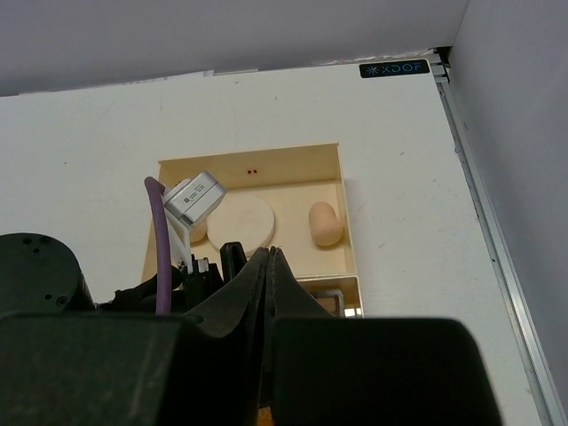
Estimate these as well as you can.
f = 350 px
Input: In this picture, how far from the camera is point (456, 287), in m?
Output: 0.391 meters
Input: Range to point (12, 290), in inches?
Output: 6.0 inches
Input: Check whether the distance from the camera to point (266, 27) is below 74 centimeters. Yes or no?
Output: yes
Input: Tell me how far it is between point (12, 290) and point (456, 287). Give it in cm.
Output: 39.9 centimeters
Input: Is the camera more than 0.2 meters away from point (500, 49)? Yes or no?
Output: yes
